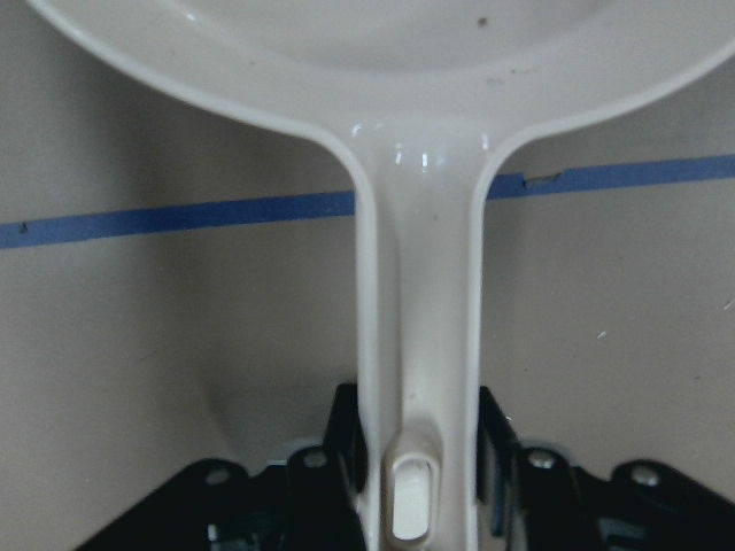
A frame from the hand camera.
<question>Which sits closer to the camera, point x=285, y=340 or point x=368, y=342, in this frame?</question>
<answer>point x=368, y=342</answer>
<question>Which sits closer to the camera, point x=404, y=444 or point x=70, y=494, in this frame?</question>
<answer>point x=404, y=444</answer>
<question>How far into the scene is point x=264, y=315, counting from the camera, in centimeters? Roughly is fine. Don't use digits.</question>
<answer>twenty-two centimetres</answer>
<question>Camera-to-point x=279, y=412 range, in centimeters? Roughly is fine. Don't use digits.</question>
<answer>twenty-four centimetres</answer>
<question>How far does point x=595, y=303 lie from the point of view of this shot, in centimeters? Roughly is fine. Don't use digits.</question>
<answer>twenty-four centimetres</answer>
